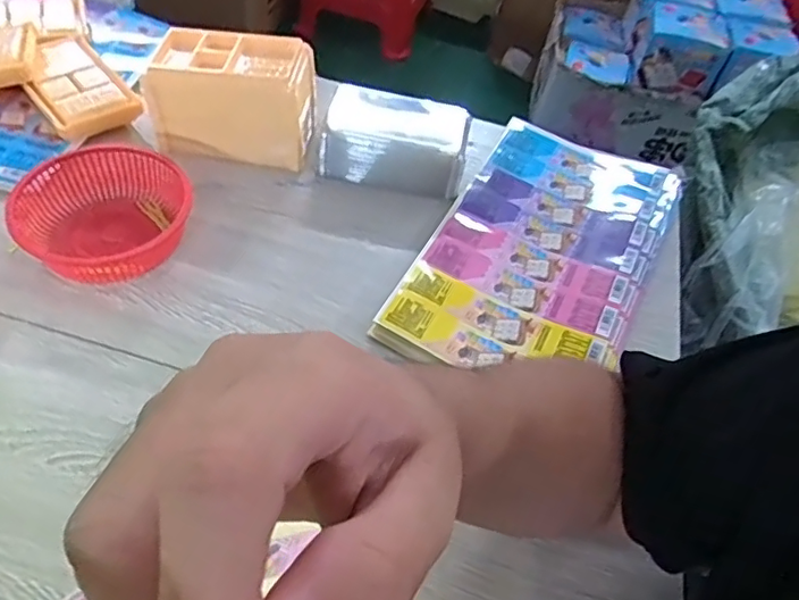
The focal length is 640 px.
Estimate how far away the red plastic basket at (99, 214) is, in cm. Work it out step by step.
Opposite edges: (4, 211), (190, 211)
True size ~ 15.8 cm
Apparent size = 190 - 4 = 186 px
Depth = focal length * true size / apparent size = 640 * 15.8 / 186 = 54.4 cm
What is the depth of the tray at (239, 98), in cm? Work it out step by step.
Opposite edges: (142, 92), (315, 92)
True size ~ 17.0 cm
Apparent size = 315 - 142 = 173 px
Depth = focal length * true size / apparent size = 640 * 17.0 / 173 = 62.9 cm
